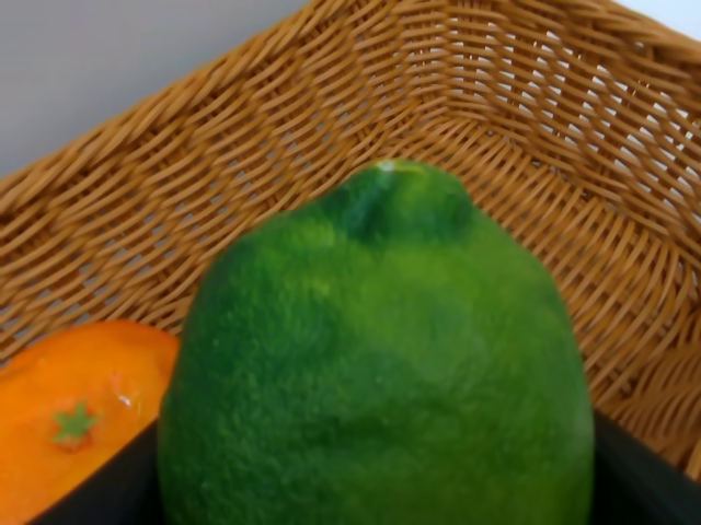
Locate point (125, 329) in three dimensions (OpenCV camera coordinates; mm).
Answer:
(-56, 15, 161)

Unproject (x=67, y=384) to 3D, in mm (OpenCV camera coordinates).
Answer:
(-63, 26, 145)

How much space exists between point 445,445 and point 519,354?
14mm

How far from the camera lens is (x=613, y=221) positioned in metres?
0.249

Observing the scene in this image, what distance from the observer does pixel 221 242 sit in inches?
9.45

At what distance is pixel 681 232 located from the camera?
23.2 centimetres

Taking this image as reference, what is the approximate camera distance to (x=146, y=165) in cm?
20.3

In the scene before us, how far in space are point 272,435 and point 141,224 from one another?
15.9 centimetres

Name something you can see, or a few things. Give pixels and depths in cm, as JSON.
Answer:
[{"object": "orange", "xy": [70, 420], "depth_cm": 14.1}, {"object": "green fruit", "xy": [378, 362], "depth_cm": 7.1}]

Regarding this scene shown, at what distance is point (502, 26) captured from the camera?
0.242 meters

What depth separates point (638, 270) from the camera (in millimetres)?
237

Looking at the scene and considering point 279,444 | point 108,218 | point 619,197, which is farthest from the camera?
point 619,197

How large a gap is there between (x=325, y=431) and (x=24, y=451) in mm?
94

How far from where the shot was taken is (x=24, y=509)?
0.426 feet

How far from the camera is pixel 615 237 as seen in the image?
0.803 feet

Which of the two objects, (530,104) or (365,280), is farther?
(530,104)

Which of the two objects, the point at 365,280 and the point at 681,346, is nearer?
the point at 365,280
